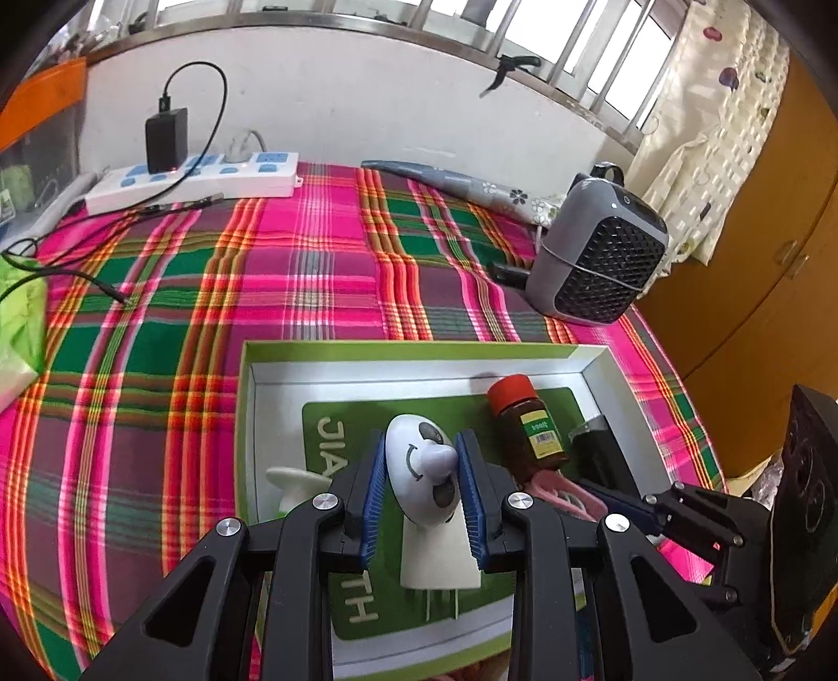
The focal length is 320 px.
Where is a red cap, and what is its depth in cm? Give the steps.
Pixel: (513, 388)
Edges: (488, 401), (531, 383)
Span in pixels = √((531 - 488)² + (401 - 383)²) = 47 px
Actual span ≈ 2.6 cm
Distance from the camera = focal length × actual span / span in pixels = 320 × 2.6 / 47 = 17.7 cm
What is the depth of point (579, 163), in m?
0.56
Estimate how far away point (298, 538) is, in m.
0.06
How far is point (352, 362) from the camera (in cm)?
15.7
